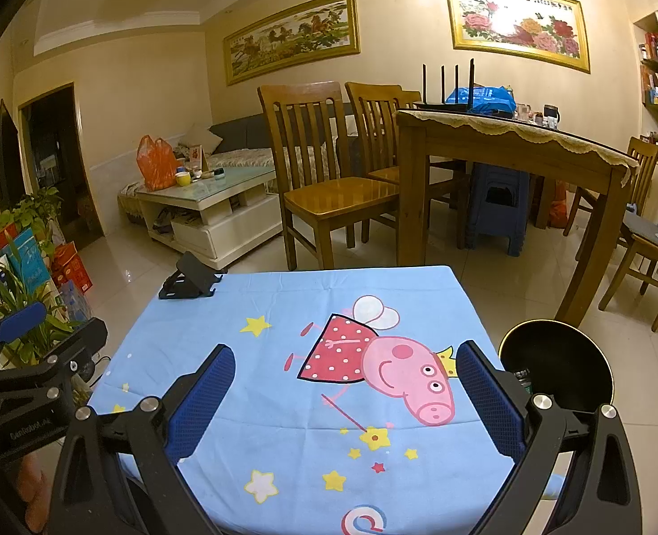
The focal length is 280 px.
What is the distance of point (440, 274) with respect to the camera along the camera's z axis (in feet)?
1.627

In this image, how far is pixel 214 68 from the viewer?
2748 millimetres

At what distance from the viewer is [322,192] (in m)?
1.105

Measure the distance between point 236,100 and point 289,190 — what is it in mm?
2610

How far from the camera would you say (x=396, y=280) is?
49.1cm

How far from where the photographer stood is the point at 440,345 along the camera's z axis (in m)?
0.358

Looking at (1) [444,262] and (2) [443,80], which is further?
(2) [443,80]

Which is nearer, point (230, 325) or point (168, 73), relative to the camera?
point (230, 325)

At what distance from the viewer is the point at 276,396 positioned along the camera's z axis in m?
0.314

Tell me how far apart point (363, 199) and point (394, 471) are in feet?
2.938

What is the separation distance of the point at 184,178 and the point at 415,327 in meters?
1.680

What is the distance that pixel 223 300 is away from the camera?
0.494 meters

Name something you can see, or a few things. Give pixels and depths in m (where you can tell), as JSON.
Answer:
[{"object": "black phone stand", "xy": [190, 282]}, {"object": "blue cartoon-pig cloth", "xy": [296, 404], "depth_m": 0.301}, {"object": "black round bin", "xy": [560, 363], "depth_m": 0.369}]

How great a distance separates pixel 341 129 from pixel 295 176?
1.080ft

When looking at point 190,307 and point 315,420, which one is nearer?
point 315,420

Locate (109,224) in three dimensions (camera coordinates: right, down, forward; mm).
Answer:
(-2564, -495, 2413)

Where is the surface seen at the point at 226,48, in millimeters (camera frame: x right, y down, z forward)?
(-1364, -2786, 2499)

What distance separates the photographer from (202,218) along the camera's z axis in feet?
4.577
